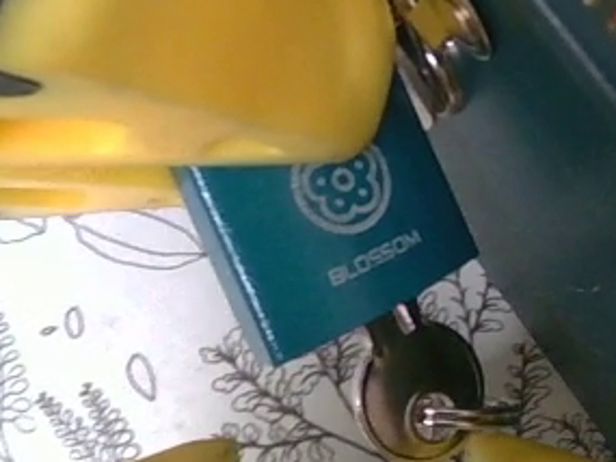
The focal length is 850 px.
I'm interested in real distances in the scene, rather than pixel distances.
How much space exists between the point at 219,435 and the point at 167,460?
0.134 feet

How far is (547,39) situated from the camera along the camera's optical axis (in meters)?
0.059

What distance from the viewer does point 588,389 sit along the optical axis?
0.382ft

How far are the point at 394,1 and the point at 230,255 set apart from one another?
2.7cm

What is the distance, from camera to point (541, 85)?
6.5 cm

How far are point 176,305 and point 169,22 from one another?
3.17 inches

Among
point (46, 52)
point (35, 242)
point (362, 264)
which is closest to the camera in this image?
point (46, 52)

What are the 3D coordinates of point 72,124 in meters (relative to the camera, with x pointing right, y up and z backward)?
(-0.018, 0.008, -0.065)

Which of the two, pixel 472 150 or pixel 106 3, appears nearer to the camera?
pixel 106 3

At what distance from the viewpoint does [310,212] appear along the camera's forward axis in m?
0.076

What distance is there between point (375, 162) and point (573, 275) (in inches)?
1.08

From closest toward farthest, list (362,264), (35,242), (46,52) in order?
(46,52)
(362,264)
(35,242)

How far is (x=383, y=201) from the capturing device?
78mm

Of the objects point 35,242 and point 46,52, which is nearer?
point 46,52

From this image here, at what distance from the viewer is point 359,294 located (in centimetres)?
7.7

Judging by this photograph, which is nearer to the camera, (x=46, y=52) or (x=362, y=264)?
(x=46, y=52)

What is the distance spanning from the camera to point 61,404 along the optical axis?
129 millimetres

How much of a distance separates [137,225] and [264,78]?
7.3 cm

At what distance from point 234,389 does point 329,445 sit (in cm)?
1.6

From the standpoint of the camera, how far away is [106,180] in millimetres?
76

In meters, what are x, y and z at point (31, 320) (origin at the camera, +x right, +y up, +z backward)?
(-0.042, -0.013, -0.130)

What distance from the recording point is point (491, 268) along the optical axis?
0.407ft

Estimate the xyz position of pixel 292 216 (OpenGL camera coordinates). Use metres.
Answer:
(-0.001, 0.001, -0.075)
